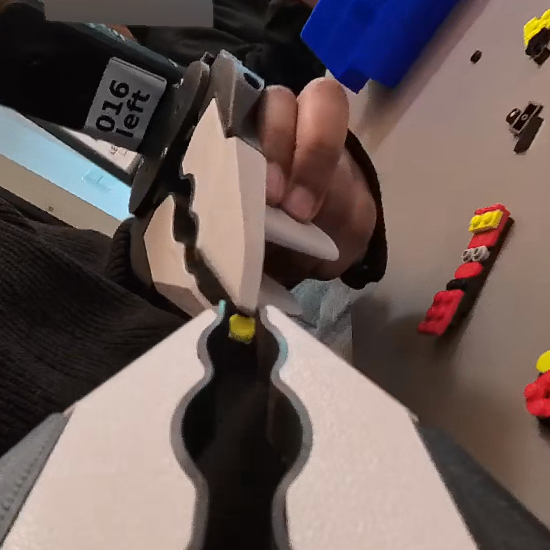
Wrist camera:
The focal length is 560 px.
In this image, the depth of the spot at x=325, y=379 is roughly 10 cm.
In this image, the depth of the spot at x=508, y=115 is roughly 33 cm.
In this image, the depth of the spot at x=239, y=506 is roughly 23 cm.
